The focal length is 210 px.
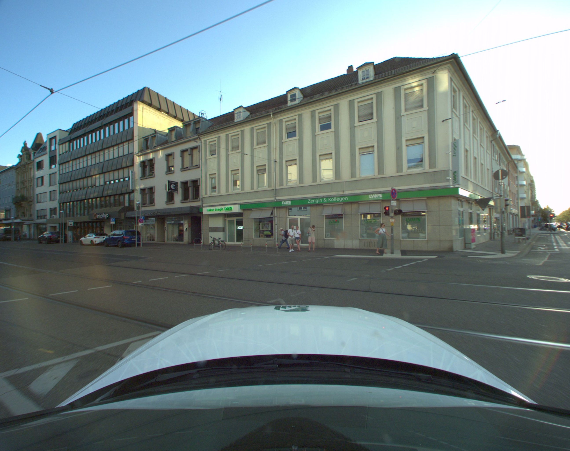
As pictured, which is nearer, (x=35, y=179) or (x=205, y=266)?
(x=205, y=266)

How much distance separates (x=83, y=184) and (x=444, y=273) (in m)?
47.3

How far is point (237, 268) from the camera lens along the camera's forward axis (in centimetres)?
869

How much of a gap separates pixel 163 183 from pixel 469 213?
98.1 ft

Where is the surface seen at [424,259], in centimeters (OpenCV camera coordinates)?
(665, 171, 1047)

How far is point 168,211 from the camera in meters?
22.0

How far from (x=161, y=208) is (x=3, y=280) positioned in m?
18.8

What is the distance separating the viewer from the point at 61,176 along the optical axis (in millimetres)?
37802

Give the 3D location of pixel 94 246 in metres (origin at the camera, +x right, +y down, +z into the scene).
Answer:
(-21.66, 2.40, 23.80)

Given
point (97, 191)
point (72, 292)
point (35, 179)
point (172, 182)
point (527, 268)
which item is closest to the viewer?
point (72, 292)

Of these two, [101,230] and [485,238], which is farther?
[101,230]

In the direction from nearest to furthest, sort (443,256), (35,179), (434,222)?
(443,256) → (434,222) → (35,179)

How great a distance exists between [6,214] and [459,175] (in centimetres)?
8319

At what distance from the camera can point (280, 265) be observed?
9354mm

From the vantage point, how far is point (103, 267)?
30.9 ft

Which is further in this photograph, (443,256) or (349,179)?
(349,179)

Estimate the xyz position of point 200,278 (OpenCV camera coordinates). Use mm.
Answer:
(-2899, 1747, 7019)

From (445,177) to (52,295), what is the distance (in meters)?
17.6

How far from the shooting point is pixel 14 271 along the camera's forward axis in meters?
8.93

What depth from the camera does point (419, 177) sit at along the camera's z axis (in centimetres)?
1330

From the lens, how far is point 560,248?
1504cm

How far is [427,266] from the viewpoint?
8.51 m

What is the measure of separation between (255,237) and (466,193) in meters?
15.5
